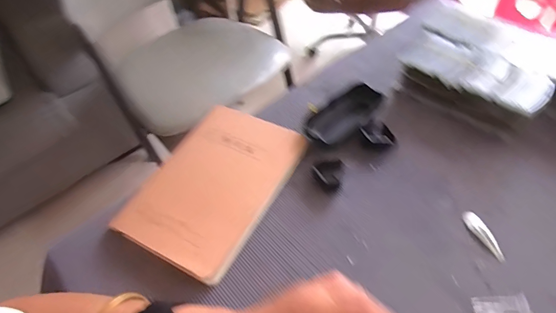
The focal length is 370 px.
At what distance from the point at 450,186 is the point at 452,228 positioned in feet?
0.17

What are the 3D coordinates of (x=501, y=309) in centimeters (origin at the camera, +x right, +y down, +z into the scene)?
(19.1, 13.1, 31.7)

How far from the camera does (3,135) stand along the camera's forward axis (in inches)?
42.19

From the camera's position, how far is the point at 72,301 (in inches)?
11.94

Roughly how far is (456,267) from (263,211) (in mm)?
194

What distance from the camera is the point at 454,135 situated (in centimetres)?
44.1

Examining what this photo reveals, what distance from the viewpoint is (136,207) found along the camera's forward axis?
0.40 meters

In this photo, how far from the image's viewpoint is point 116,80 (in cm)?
108.8

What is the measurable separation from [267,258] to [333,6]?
40.25 inches

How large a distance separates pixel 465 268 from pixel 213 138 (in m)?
0.30

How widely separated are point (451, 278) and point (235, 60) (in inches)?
39.07

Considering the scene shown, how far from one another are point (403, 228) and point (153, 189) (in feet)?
0.89

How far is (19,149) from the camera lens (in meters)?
1.09

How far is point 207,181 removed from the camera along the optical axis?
416 millimetres

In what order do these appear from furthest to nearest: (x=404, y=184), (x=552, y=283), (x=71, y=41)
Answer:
1. (x=71, y=41)
2. (x=404, y=184)
3. (x=552, y=283)

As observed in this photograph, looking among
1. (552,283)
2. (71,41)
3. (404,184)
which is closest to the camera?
(552,283)

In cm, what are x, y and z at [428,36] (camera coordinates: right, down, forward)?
(19.9, -15.8, 48.8)

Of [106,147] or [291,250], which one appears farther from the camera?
[106,147]

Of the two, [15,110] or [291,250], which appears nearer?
[291,250]

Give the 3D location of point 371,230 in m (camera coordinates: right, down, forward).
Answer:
(0.095, 0.075, 0.378)

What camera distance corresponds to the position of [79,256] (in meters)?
0.40

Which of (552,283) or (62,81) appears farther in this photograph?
(62,81)

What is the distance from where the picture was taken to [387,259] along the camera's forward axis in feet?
1.18
